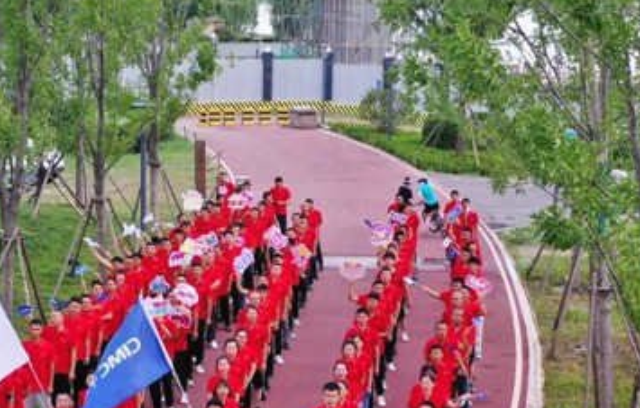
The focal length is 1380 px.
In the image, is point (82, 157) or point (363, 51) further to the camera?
point (363, 51)

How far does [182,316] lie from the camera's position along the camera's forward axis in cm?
1712

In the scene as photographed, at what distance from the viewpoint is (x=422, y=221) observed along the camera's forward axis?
31395mm

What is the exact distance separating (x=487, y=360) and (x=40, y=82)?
7.88m

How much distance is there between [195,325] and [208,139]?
31228 mm

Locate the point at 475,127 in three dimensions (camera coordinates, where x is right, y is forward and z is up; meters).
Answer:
(2.57, 22.91, 1.27)

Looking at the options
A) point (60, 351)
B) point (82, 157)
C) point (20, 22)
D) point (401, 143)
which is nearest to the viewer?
point (60, 351)

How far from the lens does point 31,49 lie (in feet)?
63.0

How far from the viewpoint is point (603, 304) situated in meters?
18.4

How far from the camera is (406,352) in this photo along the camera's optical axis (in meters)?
21.0

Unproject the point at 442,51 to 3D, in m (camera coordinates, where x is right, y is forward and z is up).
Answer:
(1.43, 16.14, 1.78)

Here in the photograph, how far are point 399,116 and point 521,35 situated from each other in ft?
121

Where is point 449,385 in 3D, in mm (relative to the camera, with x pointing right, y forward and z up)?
(1506, 15979, -2103)

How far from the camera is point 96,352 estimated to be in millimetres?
17294

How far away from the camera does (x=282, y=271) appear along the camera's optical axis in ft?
63.7

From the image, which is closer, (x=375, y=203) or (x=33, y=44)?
(x=33, y=44)

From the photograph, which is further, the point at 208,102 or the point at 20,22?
the point at 208,102

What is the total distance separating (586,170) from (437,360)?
4126 millimetres

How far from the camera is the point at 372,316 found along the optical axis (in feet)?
57.4

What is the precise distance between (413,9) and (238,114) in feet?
99.7

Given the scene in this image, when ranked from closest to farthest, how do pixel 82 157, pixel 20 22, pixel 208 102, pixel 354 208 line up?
pixel 20 22
pixel 82 157
pixel 354 208
pixel 208 102

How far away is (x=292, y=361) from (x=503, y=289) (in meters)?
6.63

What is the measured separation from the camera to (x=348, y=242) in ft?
98.6
